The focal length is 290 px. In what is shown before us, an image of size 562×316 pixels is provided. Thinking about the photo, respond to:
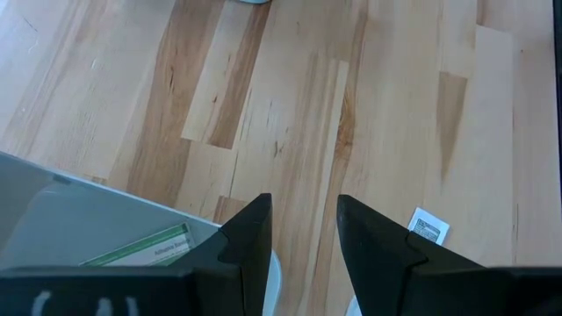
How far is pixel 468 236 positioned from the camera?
0.250 m

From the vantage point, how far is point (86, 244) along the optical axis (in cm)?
20.9

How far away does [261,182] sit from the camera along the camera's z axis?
0.783 feet

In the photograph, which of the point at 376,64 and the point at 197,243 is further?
the point at 376,64

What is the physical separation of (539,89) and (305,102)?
25.4 cm

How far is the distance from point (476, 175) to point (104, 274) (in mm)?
308

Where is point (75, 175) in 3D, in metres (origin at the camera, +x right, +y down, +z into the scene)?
(-0.163, 0.012, 0.222)

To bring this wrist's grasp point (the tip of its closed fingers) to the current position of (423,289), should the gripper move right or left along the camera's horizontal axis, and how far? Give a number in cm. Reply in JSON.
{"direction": "right", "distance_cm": 1.7}

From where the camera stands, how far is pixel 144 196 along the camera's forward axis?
22.4 centimetres

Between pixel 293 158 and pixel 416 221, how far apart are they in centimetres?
12.0

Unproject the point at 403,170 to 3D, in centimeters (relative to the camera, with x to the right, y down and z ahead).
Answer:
(10.9, 0.9, 25.7)

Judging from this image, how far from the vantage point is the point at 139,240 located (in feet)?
0.701

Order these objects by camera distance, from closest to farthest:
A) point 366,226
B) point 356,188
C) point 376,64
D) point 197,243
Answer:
1. point 366,226
2. point 197,243
3. point 356,188
4. point 376,64

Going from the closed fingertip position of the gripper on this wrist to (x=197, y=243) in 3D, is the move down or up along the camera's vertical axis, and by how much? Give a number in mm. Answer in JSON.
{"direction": "down", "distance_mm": 45}

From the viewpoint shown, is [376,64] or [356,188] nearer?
[356,188]

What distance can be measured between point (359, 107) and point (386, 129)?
0.106 feet

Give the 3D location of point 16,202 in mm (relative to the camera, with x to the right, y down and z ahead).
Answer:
(-197, 31, 208)

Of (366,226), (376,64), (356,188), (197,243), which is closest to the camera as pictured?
(366,226)

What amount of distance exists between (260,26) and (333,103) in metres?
0.102

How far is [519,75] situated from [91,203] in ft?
1.390

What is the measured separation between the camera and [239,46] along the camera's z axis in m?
0.265

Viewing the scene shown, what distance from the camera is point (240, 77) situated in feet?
0.846

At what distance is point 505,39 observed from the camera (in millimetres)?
307

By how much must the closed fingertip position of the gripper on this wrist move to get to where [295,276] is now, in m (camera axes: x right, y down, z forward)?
(0.000, 0.073, 0.115)

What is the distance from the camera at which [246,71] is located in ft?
0.854

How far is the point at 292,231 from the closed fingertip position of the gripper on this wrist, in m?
0.129

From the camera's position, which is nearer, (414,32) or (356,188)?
(356,188)
